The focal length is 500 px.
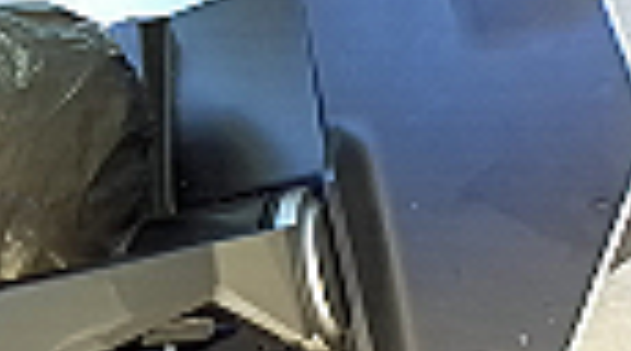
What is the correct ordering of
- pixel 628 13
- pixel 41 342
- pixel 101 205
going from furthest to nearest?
pixel 628 13, pixel 101 205, pixel 41 342

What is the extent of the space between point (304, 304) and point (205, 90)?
27.6cm

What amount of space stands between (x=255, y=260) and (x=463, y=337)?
19.6 cm

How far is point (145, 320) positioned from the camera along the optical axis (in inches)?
8.14

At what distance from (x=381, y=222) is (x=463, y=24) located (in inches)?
6.89

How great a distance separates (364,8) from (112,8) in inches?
23.68

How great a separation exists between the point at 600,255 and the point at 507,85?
0.14 meters

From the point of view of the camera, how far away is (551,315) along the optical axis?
388 mm

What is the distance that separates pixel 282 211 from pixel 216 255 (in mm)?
117

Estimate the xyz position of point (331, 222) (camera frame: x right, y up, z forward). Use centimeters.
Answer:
(1.2, -3.6, 39.3)

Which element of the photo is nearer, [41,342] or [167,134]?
[41,342]

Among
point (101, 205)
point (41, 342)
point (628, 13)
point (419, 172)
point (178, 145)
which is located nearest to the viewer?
point (41, 342)

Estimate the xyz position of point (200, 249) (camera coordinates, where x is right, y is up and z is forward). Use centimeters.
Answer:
(-5.7, -3.7, 24.4)

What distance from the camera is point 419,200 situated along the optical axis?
413mm

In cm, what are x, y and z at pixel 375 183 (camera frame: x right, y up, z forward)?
(4.9, -0.6, 42.1)

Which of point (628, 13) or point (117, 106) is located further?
point (628, 13)

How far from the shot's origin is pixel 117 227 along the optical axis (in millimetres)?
362

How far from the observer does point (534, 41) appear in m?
0.40

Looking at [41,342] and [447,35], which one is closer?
[41,342]

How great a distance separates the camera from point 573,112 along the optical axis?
38.7cm

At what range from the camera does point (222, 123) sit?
49.9cm

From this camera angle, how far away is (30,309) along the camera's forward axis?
0.530 feet

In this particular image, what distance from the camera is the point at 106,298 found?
0.19 metres
